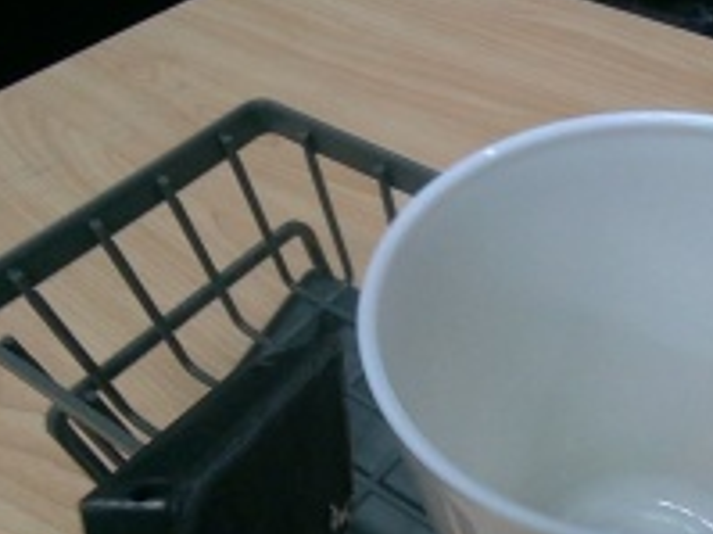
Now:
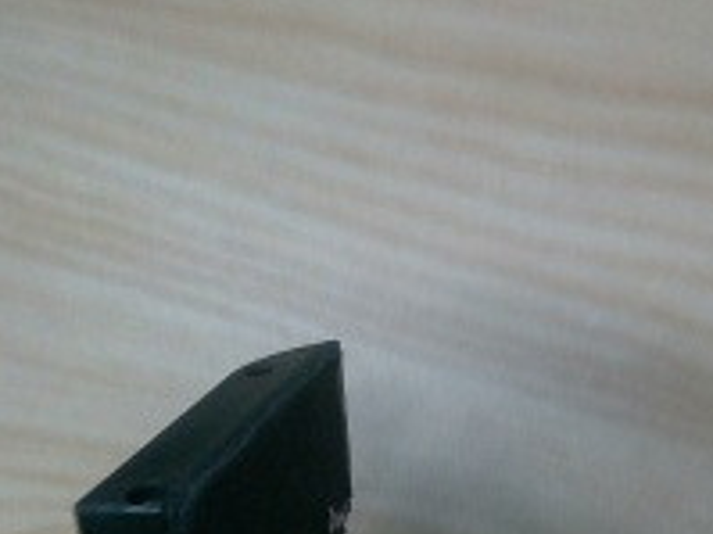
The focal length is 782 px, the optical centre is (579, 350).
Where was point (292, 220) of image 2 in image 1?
out of view
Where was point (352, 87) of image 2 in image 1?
out of view
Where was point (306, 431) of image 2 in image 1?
on the gripper
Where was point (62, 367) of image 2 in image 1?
out of view
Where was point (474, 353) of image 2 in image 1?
out of view
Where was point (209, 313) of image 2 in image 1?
out of view
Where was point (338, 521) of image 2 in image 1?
on the gripper
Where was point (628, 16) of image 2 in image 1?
out of view
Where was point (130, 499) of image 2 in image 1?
on the gripper
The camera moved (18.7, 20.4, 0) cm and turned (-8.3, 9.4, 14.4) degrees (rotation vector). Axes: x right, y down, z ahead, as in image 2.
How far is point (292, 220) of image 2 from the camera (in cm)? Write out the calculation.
In image 1: out of view, so can't triangulate
Depth ≈ 14.0 cm
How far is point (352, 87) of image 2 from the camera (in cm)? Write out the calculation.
In image 1: out of view, so can't triangulate
Depth ≈ 15.7 cm
